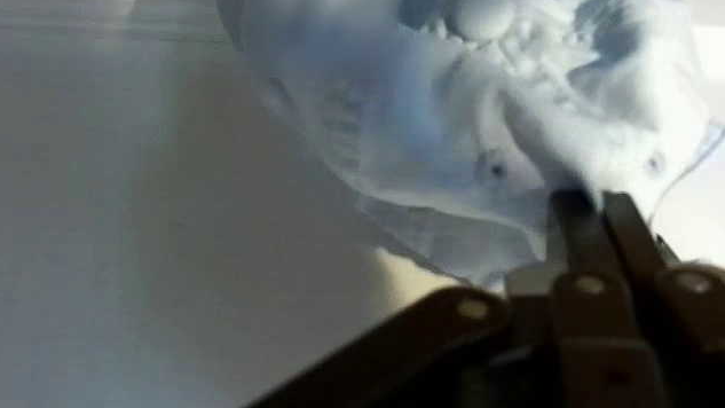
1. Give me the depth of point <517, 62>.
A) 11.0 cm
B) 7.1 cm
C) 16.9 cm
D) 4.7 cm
C
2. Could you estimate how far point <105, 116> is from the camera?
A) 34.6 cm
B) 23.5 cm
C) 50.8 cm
A
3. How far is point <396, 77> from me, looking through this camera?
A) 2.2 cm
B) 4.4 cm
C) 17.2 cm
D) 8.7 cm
C
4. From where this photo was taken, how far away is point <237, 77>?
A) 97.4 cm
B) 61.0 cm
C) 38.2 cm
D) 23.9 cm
C
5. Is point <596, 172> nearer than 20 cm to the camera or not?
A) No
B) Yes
B
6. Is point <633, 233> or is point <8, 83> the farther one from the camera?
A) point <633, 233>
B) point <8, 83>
B
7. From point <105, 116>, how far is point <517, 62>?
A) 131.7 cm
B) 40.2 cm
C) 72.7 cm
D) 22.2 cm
D
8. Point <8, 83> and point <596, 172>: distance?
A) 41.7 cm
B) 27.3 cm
B
